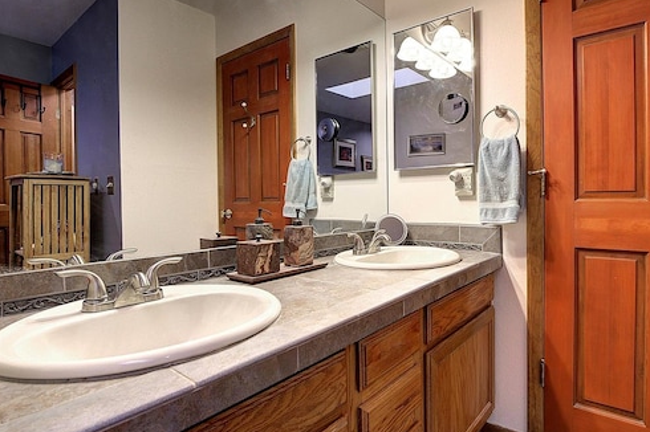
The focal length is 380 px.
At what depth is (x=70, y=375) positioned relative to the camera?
21.8 inches

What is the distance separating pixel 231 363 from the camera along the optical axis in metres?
0.59

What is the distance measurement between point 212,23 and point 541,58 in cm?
123

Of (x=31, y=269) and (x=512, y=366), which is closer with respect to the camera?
(x=31, y=269)

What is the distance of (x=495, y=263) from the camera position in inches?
59.3

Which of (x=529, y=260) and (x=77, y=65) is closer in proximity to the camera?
(x=77, y=65)

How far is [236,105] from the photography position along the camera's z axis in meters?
1.36

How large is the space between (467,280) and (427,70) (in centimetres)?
107

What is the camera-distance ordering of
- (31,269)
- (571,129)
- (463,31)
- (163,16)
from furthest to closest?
1. (463,31)
2. (571,129)
3. (163,16)
4. (31,269)

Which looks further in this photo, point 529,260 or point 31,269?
point 529,260

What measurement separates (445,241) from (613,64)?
940mm

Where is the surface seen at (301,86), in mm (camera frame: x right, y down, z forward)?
(-90, -544, 1639)

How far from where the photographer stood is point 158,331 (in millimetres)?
911

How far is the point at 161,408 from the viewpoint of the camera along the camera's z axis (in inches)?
19.8

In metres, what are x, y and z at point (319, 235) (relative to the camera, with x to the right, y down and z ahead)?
(-0.02, 0.09, 1.69)

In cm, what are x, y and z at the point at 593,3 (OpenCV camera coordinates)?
(100, -79, 135)

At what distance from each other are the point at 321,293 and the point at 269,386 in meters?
0.38

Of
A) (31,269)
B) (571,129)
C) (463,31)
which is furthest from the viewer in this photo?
(463,31)

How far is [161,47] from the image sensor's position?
116 cm

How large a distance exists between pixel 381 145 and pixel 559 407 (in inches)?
56.0

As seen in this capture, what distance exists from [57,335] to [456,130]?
5.22 ft

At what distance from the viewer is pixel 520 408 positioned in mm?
1542

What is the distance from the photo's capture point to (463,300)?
1.31 metres
